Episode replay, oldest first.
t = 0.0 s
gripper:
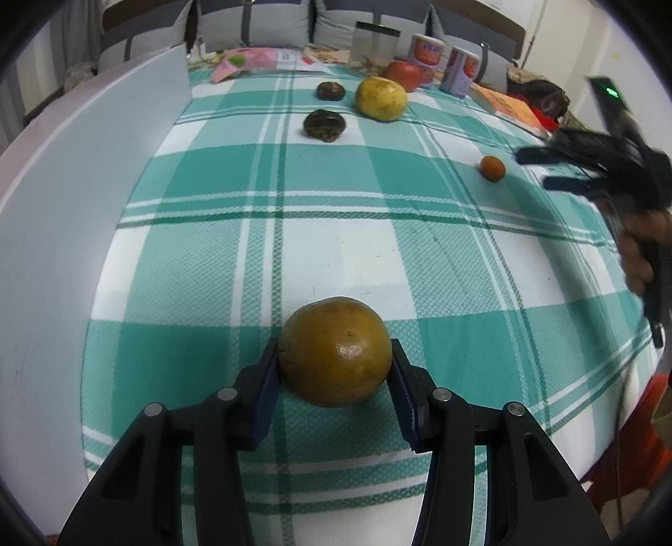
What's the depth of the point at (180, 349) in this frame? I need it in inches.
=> 4.7
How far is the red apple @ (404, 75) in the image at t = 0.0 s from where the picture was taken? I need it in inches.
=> 13.0
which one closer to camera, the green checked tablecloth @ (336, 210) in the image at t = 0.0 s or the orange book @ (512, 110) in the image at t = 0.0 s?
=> green checked tablecloth
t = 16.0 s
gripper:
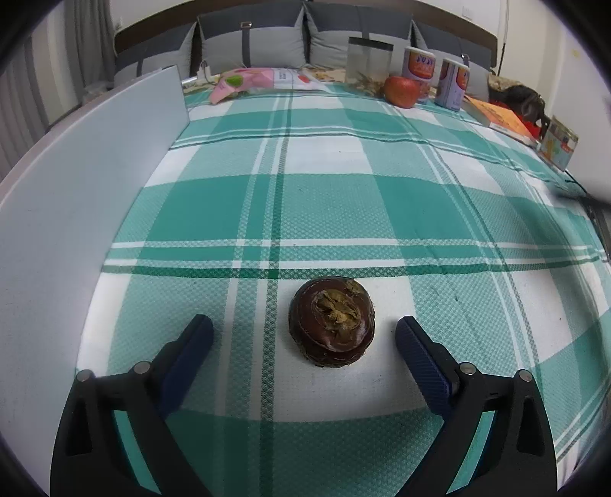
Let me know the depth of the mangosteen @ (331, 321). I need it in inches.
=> 3.7
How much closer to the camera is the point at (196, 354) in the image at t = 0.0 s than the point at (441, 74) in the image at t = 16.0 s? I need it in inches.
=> 8.3
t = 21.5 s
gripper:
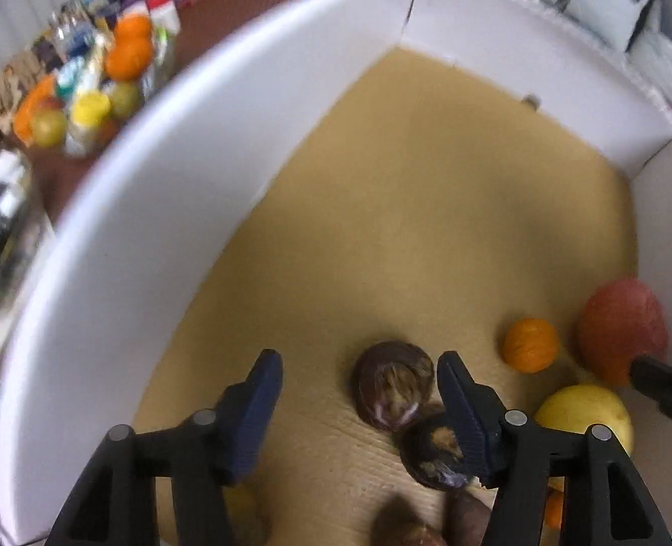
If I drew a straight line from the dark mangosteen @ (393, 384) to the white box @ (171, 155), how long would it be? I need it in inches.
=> 5.0
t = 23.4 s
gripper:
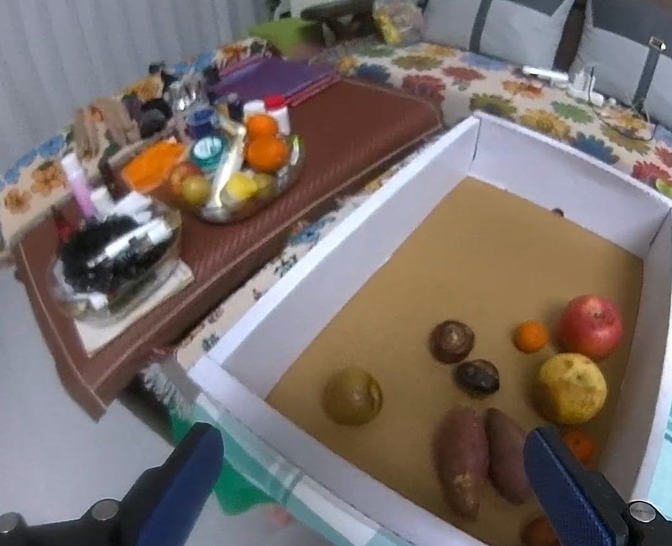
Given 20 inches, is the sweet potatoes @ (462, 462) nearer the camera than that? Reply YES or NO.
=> YES
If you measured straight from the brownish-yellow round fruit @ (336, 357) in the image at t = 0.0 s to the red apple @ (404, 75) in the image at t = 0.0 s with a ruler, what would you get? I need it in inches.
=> 18.2
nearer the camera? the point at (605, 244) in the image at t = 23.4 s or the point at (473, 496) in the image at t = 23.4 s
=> point at (473, 496) in the image at t = 23.4 s
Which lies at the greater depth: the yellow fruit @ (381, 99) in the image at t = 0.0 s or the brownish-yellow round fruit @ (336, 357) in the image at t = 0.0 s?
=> yellow fruit
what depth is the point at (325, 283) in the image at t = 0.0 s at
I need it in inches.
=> 5.9
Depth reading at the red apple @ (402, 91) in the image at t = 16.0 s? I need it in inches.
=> 11.9
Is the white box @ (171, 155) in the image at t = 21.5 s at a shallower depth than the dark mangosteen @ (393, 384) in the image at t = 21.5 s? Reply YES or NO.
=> YES
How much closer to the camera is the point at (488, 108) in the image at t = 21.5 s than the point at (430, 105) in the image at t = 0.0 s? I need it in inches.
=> 5.0
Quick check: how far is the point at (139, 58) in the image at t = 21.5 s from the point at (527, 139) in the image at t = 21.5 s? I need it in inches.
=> 16.8
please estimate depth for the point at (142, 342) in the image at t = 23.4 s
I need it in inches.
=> 20.2
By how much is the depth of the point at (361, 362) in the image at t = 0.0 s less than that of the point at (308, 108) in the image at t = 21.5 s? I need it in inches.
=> 3.5
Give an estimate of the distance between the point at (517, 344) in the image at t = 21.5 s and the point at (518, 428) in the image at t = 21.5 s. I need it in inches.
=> 3.4
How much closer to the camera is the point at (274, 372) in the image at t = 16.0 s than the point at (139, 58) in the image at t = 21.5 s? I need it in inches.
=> 5.9
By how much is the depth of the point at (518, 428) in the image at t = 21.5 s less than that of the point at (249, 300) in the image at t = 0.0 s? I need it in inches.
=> 2.9
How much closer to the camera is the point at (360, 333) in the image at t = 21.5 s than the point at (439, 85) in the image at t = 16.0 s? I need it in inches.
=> 7.7
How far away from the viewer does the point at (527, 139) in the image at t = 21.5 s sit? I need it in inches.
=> 8.1
